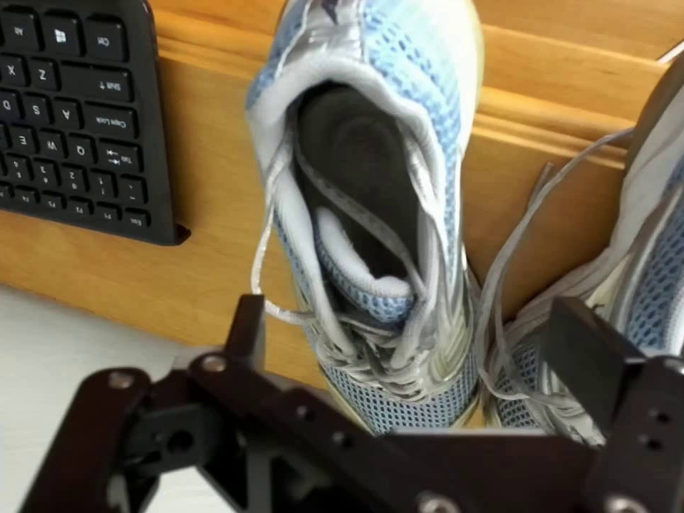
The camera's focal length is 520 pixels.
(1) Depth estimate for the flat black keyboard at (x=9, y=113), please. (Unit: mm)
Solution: ~270 millimetres
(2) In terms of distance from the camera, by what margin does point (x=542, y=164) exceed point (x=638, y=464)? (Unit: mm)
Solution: ~165 millimetres
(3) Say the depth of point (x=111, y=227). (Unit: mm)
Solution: ~298 millimetres
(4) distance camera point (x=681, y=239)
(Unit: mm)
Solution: ~169 millimetres
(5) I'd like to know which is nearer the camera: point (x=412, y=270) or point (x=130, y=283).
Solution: Point (x=412, y=270)
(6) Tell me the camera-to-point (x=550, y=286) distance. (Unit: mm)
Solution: ~281 millimetres
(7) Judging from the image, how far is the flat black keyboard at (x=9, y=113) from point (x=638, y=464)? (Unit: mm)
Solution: ~312 millimetres
